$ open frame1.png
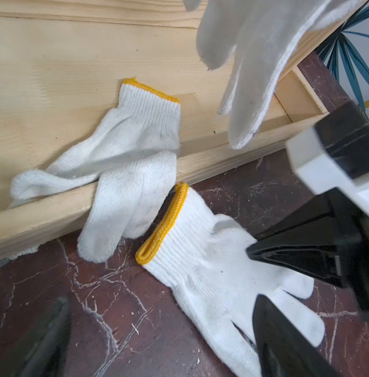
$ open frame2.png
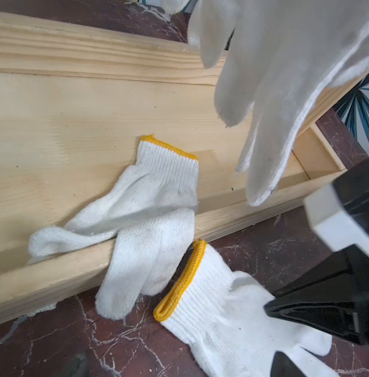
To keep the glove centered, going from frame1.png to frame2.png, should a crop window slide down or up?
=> down
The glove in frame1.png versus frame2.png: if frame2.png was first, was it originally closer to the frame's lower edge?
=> yes
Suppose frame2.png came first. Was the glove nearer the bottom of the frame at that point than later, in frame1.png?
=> yes
